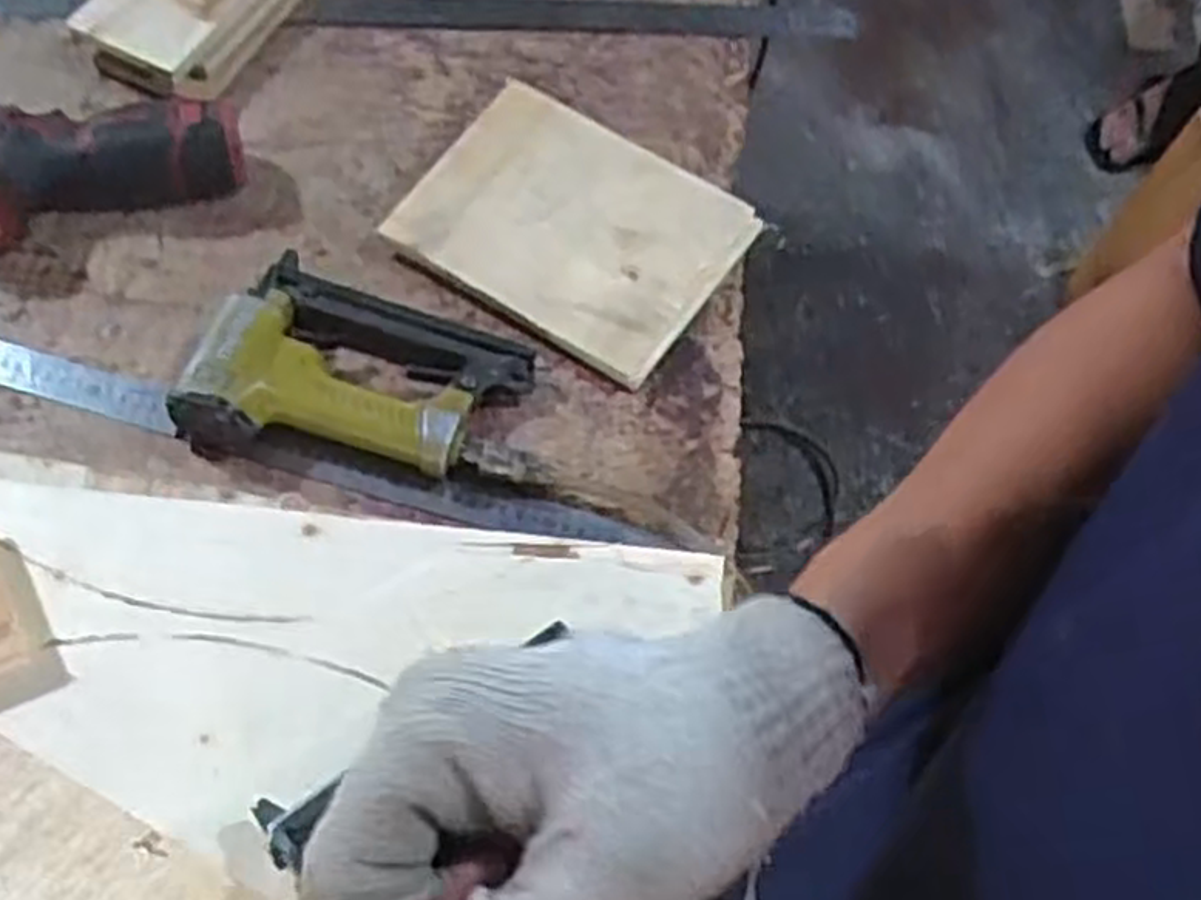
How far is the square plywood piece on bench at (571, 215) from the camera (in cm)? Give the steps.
Edges: (444, 152), (705, 306)
Real span ≈ 21.0 cm
Apparent span = sqrt((705 - 444)^2 + (306 - 152)^2) = 303 px
Focal length ≈ 1140 px
Depth = focal length * real span / apparent span = 1140 * 21.0 / 303 = 79.0 cm
